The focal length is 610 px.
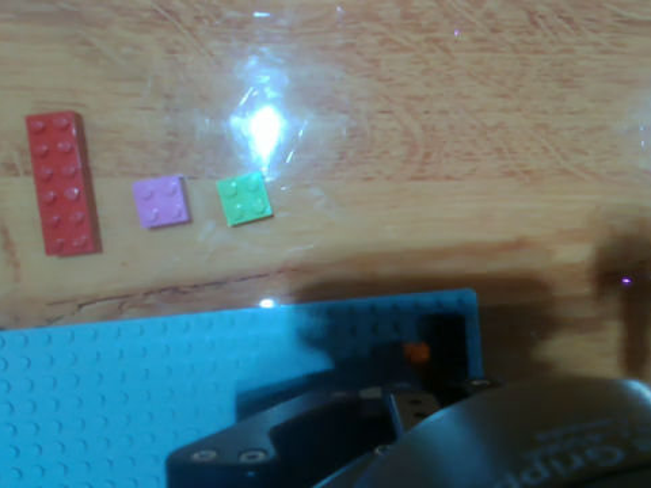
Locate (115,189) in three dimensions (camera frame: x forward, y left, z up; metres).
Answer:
(0.218, 0.075, 0.020)

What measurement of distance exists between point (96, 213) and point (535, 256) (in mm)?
160

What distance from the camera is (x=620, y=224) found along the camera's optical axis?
0.753 ft

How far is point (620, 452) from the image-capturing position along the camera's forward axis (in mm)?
78

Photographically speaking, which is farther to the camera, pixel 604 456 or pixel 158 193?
pixel 158 193

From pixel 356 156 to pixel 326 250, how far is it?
36 mm

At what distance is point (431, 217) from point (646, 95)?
91 millimetres

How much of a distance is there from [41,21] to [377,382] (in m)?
0.173

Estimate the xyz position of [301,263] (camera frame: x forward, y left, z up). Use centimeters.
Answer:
(22.3, 0.9, -0.7)

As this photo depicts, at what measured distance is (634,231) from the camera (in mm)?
230

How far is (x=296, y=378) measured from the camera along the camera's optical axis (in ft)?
0.719

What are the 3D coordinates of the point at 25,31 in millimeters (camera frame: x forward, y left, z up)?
(213, 104, 74)

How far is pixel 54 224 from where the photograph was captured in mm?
207

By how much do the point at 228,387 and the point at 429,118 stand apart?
0.121 metres

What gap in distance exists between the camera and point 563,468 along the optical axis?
7.7cm

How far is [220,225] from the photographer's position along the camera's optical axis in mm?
221

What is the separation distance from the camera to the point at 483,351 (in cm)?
22.9

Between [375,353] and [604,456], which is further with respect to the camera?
[375,353]

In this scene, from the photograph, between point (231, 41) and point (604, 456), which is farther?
point (231, 41)

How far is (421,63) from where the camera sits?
222 millimetres

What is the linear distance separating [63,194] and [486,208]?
5.88 inches
